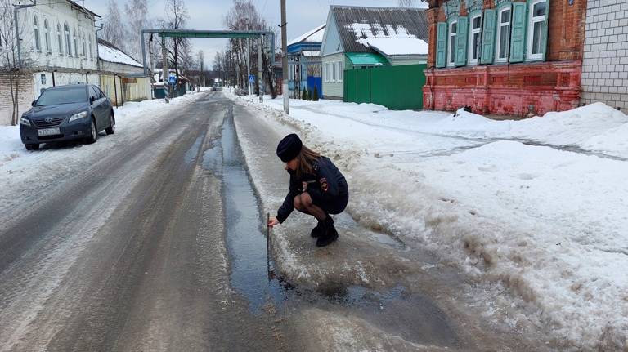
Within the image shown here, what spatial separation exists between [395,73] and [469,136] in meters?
13.3

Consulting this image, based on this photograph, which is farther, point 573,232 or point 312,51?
point 312,51

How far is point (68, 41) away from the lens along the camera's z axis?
34312 mm

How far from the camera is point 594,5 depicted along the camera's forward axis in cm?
1373

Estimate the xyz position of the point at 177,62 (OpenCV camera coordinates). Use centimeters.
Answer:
(-1986, -1648, 7394)

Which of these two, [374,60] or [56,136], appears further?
[374,60]

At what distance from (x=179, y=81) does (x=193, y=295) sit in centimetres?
7980

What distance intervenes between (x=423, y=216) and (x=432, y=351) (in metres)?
2.85

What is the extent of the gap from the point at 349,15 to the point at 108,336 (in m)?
37.8

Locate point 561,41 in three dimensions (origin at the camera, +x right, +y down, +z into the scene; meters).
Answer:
(7.14, -3.89, 14.71)

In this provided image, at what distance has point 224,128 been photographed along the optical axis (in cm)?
1869

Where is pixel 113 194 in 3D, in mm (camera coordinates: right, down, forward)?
(-3042, 285, 7727)

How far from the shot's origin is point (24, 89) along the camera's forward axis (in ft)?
69.4

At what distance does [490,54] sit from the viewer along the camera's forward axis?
18078mm

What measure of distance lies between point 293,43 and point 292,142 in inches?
1995

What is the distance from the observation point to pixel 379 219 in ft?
20.7

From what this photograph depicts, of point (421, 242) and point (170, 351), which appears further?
point (421, 242)

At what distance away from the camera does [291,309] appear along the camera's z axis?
3906mm

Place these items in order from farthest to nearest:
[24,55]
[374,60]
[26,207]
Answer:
1. [374,60]
2. [24,55]
3. [26,207]

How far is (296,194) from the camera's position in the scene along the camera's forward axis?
16.9 feet

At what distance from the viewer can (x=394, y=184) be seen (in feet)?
24.0

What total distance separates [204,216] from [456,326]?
3.80 m

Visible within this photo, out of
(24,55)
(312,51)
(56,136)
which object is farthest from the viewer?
(312,51)
